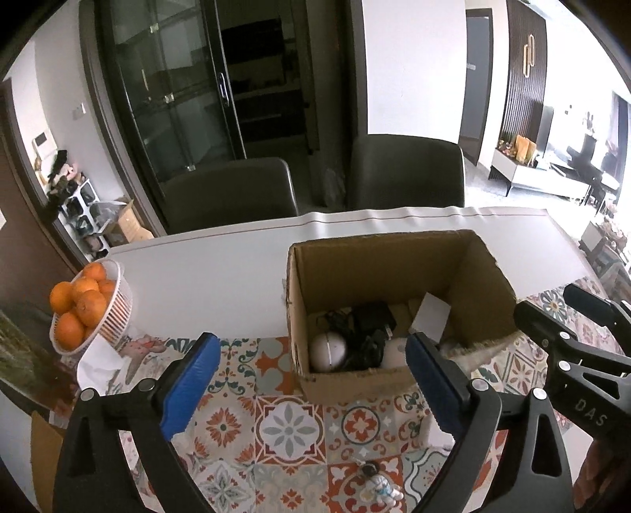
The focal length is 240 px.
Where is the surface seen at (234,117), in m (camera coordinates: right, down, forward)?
(-0.443, -0.855, 1.127)

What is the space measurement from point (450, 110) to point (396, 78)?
393 mm

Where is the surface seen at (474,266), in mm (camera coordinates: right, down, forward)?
(210, -2, 265)

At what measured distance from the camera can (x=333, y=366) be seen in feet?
0.952

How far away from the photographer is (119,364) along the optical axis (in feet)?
0.820

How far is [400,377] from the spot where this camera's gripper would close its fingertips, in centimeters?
11.5

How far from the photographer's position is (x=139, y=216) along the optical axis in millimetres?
1434

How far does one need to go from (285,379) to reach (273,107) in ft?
10.342

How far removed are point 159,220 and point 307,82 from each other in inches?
56.49

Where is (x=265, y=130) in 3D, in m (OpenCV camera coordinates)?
(-0.621, -1.792, 2.758)

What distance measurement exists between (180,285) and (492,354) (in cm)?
53.9

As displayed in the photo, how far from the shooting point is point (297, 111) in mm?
2604

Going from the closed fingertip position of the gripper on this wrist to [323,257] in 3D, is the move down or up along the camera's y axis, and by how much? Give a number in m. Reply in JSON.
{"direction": "up", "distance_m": 0.047}

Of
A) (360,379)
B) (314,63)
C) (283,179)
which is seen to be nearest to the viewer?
(360,379)

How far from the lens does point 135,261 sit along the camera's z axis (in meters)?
0.520

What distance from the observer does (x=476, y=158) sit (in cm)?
234.6

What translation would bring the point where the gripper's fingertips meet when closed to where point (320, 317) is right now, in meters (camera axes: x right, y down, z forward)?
(0.012, 0.039, 0.232)

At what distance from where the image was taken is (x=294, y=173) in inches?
87.10

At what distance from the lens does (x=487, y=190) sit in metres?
1.966

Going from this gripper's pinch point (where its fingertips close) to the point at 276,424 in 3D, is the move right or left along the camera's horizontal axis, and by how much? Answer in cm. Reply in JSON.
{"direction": "left", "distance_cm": 4.8}

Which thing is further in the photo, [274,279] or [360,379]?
[274,279]

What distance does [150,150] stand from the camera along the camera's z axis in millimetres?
1194

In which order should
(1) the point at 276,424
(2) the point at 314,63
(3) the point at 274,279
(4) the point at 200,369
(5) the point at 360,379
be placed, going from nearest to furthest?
(4) the point at 200,369
(5) the point at 360,379
(1) the point at 276,424
(3) the point at 274,279
(2) the point at 314,63

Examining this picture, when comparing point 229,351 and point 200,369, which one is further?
point 229,351

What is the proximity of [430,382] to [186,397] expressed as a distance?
0.310 feet

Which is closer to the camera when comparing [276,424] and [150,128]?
[276,424]

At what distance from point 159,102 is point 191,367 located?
161.1cm
